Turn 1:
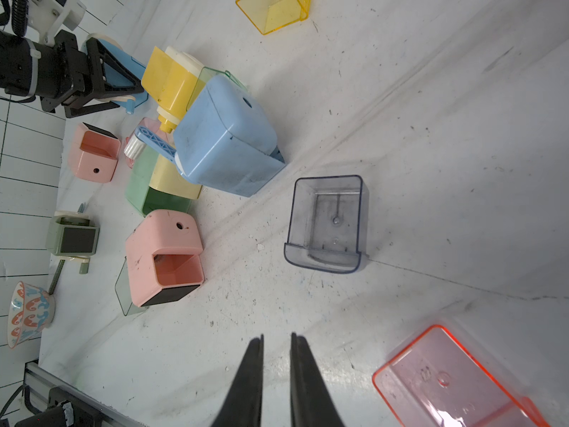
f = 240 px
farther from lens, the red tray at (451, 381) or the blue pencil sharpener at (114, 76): blue pencil sharpener
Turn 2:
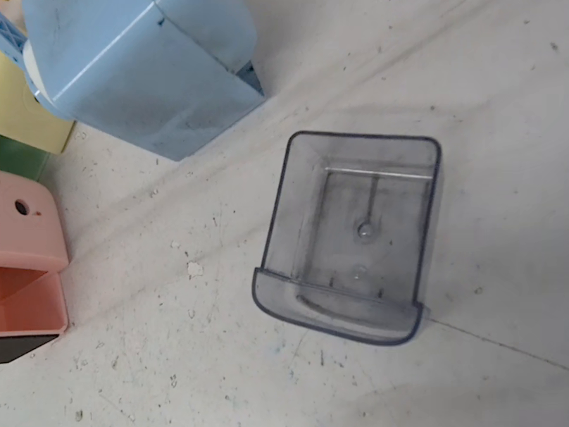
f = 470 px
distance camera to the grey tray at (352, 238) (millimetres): 184
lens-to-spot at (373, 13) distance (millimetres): 195
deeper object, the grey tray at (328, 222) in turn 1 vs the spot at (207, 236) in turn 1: spot at (207, 236) in turn 1
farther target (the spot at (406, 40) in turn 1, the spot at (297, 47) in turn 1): spot at (297, 47) in turn 1
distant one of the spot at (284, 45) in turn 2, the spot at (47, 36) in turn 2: spot at (284, 45) in turn 2
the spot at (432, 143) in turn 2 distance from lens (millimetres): 150
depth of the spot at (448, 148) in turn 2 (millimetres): 176
